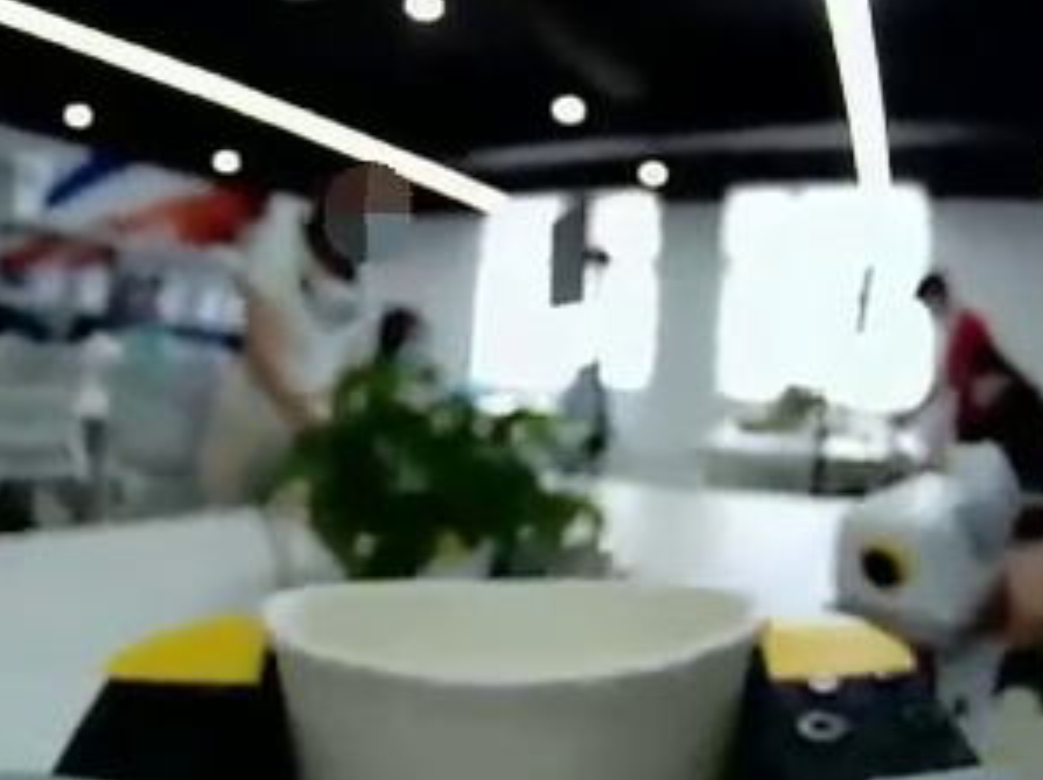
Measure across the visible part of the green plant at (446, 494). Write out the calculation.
Physical size ~ 37.1 cm
Edges: (296, 446), (592, 542)
Size in the image = sqrt((592 - 296)**2 + (542 - 446)**2) = 311 px
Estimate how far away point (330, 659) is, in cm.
8.0
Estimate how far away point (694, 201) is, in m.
5.762
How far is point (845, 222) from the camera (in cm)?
511.1
